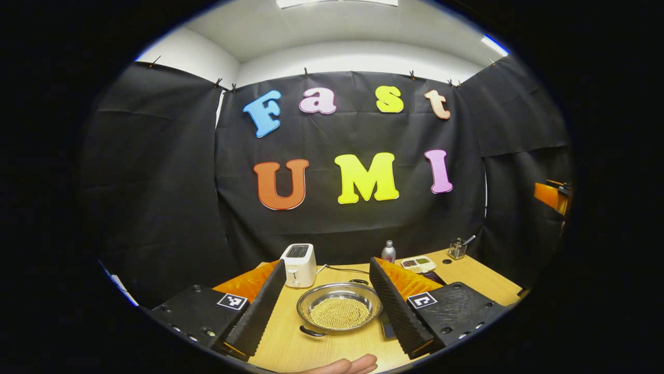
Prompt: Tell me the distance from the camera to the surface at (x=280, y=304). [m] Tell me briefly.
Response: About 0.432 metres.

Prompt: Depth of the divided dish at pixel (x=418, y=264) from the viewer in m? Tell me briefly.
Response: Maybe 0.613 metres.

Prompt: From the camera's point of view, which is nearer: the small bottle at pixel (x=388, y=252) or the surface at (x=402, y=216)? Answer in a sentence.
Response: The small bottle at pixel (x=388, y=252) is nearer the lens.

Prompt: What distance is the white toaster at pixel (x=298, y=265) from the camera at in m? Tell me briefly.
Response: Close to 0.530 metres.

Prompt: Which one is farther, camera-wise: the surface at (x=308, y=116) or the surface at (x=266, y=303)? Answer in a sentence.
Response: The farther one is the surface at (x=308, y=116).

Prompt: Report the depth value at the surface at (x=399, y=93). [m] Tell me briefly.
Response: Approximately 0.846 metres.

